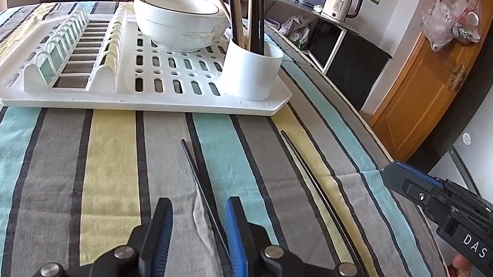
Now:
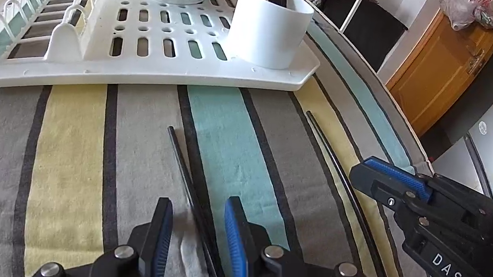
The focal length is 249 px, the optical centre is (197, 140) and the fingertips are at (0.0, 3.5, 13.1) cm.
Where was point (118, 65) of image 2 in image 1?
[142, 98]
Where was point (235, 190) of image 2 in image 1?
[229, 181]
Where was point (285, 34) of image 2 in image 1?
[262, 75]
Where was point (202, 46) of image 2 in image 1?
[201, 86]
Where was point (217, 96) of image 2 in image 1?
[214, 120]
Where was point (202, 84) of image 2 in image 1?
[202, 112]
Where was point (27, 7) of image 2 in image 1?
[62, 48]
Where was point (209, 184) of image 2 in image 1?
[210, 176]
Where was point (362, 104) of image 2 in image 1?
[330, 124]
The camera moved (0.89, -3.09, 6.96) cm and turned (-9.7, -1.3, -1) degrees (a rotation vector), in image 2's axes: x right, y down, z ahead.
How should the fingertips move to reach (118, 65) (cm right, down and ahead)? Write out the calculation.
Same point in image 1: (142, 98)
Lens distortion: too large to triangulate
Depth ≈ 17.0 cm
Right of the camera ≈ -5.8 cm
Down from the camera ≈ -5.5 cm
Offset = (right, down, depth) - fingertips = (-5.8, -5.5, 17.0) - (0.0, 3.5, 13.1) = (-5.8, -9.0, 3.9) cm
Between the fingers? no
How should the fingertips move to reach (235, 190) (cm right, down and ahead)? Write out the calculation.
Same point in image 1: (229, 181)
Lens distortion: small
Without the rotation = (229, 181) rotated by (9.7, 1.3, 1) degrees = (234, 139)
Disparity in y = 139 - 190 = -51 px
Pixels from centre = 139 - 140 = -1 px
Depth = (focal length · move down - pixels from centre · move ahead) / disparity = (249 · (-3.09) - (-1) · 6.96) / (-51) = (-769.41 - (-6.96)) / (-51) = -762.45 / (-51) = 15.0 cm
Right of the camera ≈ 2.4 cm
Down from the camera ≈ 3.1 cm
Offset = (right, down, depth) - fingertips = (2.4, 3.1, 15.0) - (0.0, 3.5, 13.1) = (2.4, -0.4, 1.9) cm
Between the fingers? no
